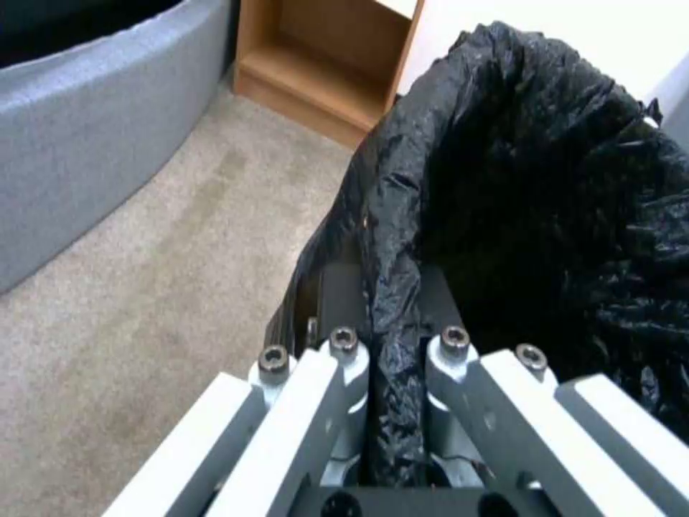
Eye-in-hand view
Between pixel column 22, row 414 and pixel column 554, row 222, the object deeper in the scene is pixel column 22, row 414.
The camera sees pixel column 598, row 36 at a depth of 39.2 in.
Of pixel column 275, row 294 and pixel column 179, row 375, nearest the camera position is pixel column 179, row 375.
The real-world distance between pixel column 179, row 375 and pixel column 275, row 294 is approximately 6.8 in.
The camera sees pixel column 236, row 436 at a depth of 2.7 in.
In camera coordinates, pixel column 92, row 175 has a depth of 19.4 in.
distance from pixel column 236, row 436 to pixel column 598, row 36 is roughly 50.7 in
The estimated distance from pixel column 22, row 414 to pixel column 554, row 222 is 20.0 in.
